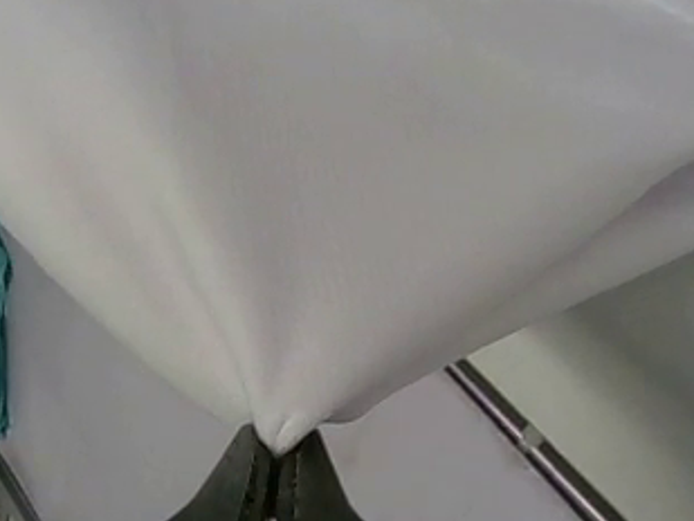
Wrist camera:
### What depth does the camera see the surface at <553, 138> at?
about 0.188 m

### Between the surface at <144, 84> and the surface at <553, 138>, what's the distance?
about 0.084 m

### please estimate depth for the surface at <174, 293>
about 0.151 m

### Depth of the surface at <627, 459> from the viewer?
about 0.301 m

